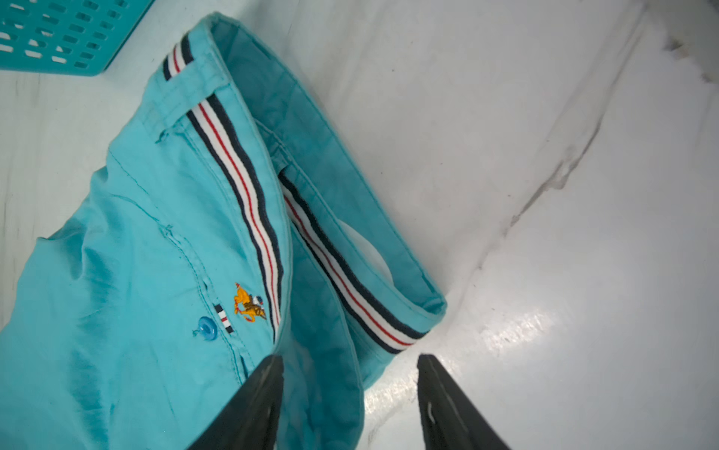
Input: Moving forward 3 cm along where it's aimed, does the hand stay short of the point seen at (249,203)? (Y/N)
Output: Y
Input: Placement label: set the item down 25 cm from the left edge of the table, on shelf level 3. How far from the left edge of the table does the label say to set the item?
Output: The label says to set it 25 cm from the left edge.
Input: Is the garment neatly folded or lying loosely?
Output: Lying loosely and rumpled.
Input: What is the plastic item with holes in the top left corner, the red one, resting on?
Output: It's teal, not red, and rests on the pale surface.
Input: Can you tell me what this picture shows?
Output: A turquoise garment with striped trim lies on a pale, marked surface, with part of a teal plastic basket in a corner and two dark gripper fingers at the bottom edge.
